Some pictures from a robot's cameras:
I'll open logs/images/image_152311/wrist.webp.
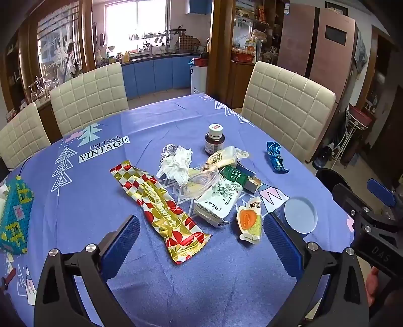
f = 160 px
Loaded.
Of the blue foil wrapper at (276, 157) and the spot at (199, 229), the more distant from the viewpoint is the blue foil wrapper at (276, 157).
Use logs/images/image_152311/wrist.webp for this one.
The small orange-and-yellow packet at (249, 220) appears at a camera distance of 222 millimetres.
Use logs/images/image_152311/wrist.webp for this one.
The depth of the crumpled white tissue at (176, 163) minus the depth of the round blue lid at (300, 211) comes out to 81 millimetres.
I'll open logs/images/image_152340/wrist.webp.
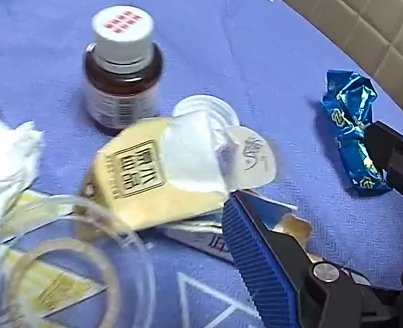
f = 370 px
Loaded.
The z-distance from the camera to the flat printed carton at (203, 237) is 179 millimetres.
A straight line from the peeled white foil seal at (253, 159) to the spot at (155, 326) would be 93 millimetres long.
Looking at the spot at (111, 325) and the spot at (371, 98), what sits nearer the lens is the spot at (111, 325).
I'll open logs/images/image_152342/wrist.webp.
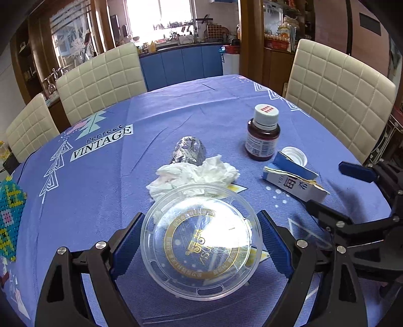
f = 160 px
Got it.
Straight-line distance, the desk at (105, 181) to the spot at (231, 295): 227 millimetres.
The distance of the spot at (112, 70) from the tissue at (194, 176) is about 625 millimetres.
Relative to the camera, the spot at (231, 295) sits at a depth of 107 millimetres.
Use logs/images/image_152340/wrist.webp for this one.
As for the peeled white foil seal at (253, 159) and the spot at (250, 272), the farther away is the peeled white foil seal at (253, 159).
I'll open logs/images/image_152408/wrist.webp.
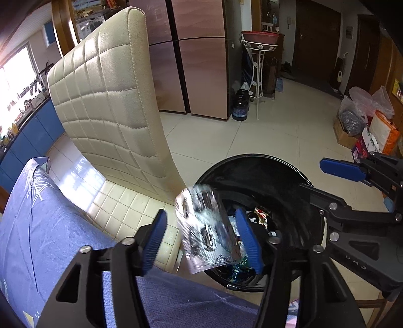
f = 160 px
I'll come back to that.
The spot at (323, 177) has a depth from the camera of 977 millimetres.
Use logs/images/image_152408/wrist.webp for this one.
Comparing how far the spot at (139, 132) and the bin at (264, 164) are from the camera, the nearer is the spot at (139, 132).
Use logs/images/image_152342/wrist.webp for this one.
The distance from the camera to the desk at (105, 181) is 209 millimetres.
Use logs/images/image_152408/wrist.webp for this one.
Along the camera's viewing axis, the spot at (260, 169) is 284 millimetres out.
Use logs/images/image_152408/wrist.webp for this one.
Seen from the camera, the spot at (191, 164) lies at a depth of 1182 millimetres.
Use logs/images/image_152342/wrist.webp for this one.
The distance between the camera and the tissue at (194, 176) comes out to 157 millimetres.
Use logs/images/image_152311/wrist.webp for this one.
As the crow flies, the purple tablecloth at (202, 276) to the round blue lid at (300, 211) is 181 millimetres.
